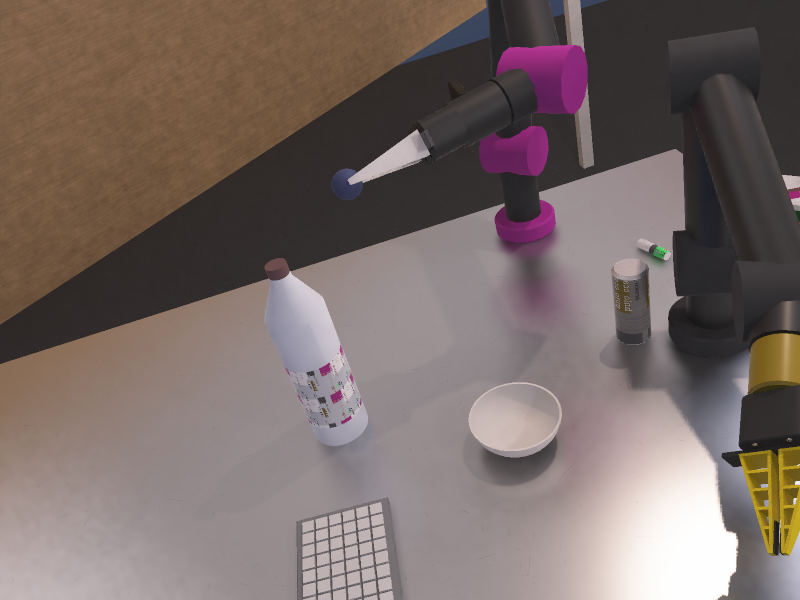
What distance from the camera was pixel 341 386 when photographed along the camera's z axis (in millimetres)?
1016

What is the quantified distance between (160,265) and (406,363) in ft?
8.864

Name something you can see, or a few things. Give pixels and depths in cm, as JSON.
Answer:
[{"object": "battery", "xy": [653, 249], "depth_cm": 124.7}, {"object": "can", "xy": [631, 301], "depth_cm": 103.4}]

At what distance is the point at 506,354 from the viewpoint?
1.142 meters

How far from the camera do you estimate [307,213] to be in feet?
11.943

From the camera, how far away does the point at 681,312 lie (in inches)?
42.15

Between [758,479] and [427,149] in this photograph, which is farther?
[427,149]

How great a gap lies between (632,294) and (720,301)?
12.0 cm

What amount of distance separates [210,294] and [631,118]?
230.8cm

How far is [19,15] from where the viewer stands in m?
3.241

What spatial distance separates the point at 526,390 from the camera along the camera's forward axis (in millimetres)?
1019

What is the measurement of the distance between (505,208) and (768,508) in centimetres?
85.0

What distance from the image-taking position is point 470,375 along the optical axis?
1.123 m

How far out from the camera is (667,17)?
4.698 metres

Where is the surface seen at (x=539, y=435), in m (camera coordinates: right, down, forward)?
(0.197, 0.192, 0.984)

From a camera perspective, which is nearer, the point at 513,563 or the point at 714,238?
the point at 513,563

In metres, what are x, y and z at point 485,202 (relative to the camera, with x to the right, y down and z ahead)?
(0.403, -0.460, 3.284)

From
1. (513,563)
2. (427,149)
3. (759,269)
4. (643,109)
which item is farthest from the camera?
(643,109)
